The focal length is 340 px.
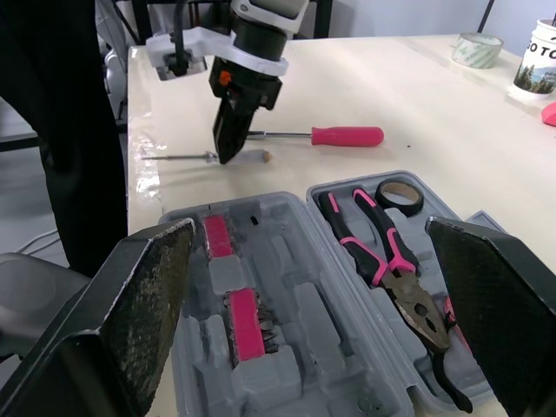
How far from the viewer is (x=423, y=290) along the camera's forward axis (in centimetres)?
23.4

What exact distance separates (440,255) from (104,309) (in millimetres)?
83

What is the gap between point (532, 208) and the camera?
0.325m

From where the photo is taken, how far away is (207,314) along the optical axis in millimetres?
222

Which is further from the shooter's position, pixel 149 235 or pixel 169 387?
pixel 169 387

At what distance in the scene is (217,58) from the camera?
286 millimetres

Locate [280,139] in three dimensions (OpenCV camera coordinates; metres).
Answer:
(0.002, -0.084, 0.397)

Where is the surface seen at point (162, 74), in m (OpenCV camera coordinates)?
(-0.102, -0.120, 0.294)

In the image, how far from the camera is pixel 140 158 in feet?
1.218

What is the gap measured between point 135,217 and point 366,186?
8.24 inches

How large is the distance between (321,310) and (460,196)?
20.2 centimetres

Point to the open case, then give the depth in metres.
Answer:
[287, 329], 0.215 metres

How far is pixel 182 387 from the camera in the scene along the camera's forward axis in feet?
0.605

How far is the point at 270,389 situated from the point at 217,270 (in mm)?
86

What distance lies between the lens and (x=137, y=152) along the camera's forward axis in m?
0.380

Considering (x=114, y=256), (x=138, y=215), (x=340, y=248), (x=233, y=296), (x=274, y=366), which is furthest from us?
(x=138, y=215)

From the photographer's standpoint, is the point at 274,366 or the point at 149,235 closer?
the point at 149,235

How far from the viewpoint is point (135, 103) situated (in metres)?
0.464
